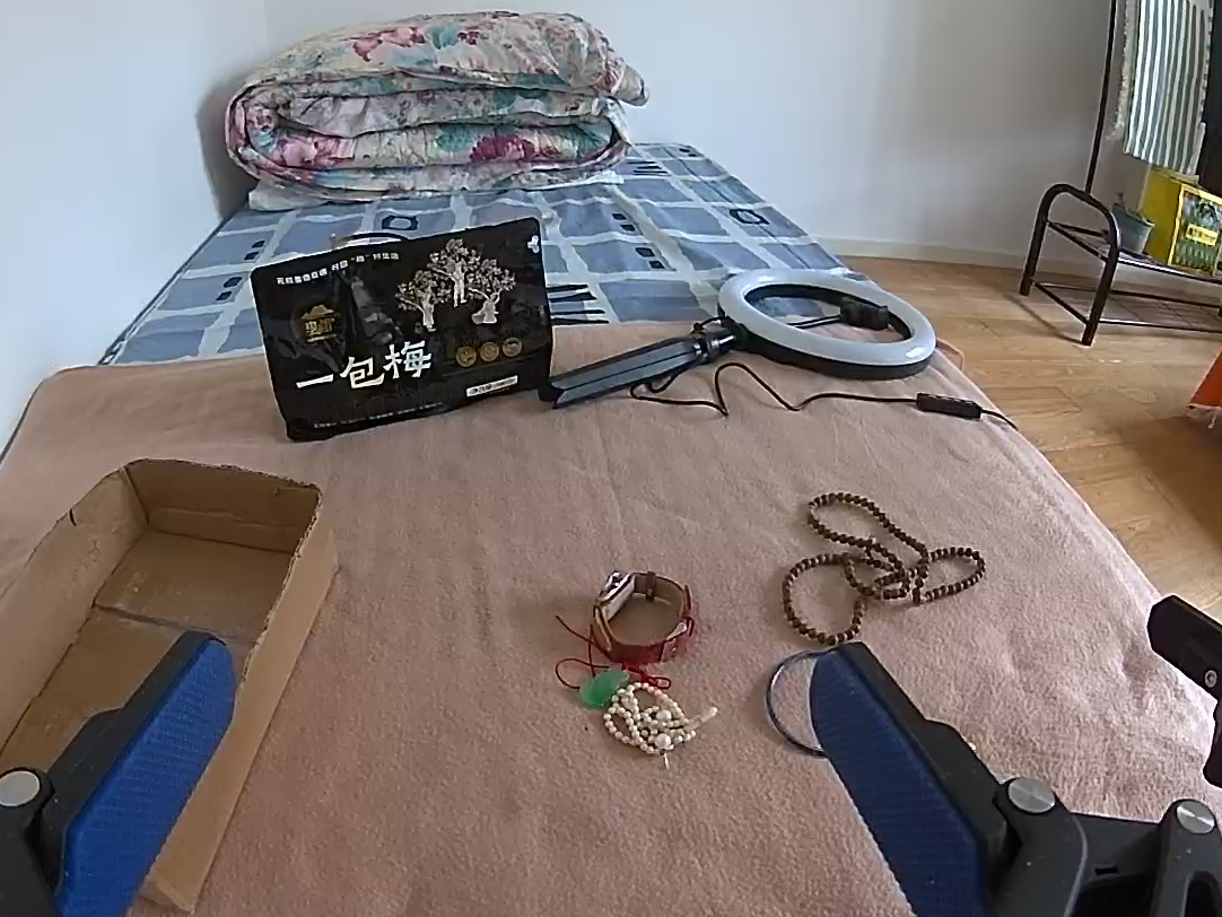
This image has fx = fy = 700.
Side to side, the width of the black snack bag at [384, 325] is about 15.0 cm.
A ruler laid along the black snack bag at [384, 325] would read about 23.1 cm.
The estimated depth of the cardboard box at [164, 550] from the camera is 43.6 cm.
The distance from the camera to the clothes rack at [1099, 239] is 142.4 cm.
